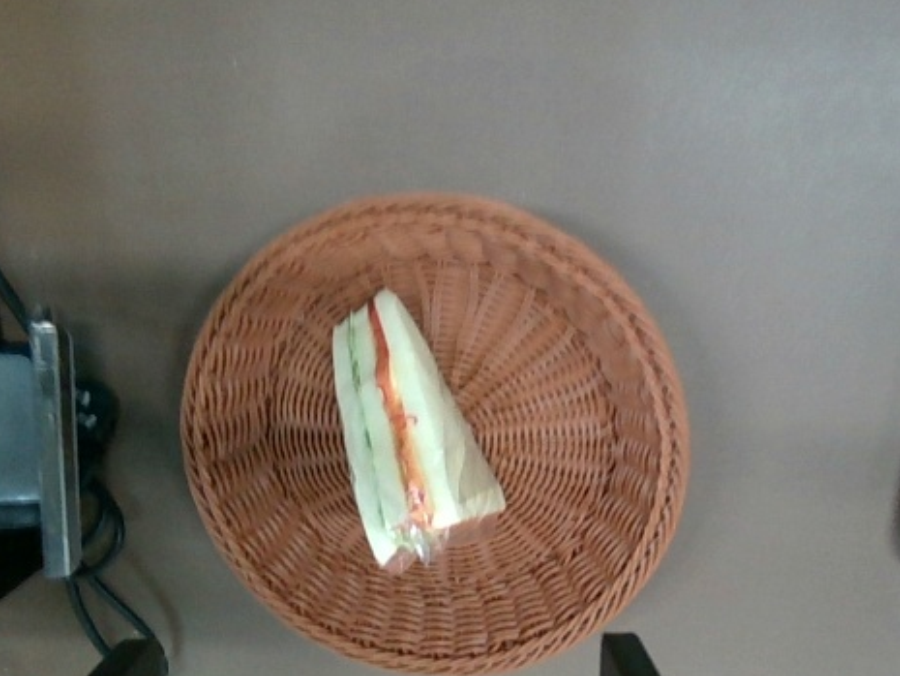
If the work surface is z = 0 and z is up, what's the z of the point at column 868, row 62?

0.0 centimeters

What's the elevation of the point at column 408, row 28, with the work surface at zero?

0.0 centimeters

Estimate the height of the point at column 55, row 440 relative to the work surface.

7.7 centimeters

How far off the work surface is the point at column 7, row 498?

5.2 centimeters

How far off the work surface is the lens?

45.1 centimeters

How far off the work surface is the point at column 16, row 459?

5.5 centimeters

